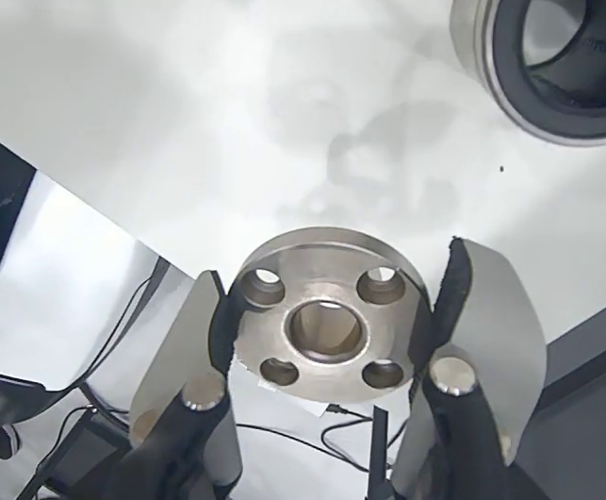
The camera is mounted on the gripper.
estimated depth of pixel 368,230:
20.1 centimeters
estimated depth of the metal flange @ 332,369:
12.0 centimeters
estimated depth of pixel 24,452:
131.9 centimeters
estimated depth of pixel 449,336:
9.3 centimeters
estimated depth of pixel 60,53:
18.8 centimeters
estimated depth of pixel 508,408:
8.8 centimeters
